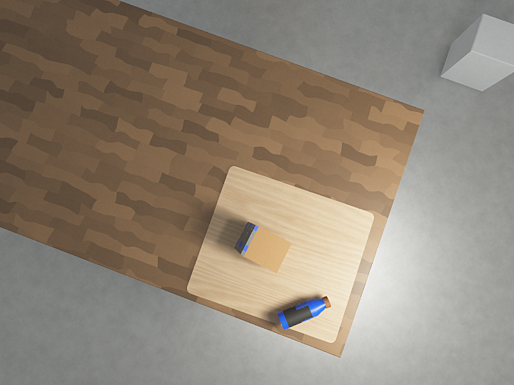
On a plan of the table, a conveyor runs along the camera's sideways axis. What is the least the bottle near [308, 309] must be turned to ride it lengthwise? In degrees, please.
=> 22
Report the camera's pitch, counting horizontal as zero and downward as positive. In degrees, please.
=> 84
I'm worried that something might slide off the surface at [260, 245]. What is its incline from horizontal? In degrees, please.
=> 0
